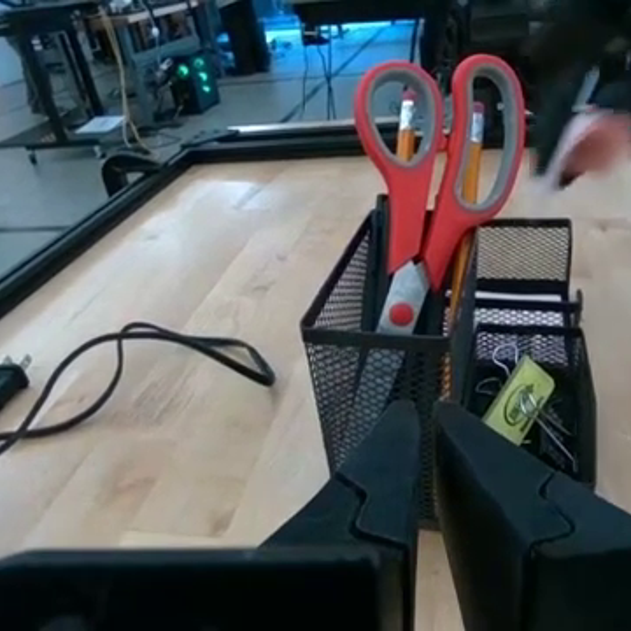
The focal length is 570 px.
Operator: Verify: TCP axis passes within 3 centimeters of the red-handled scissors.
Robot: yep
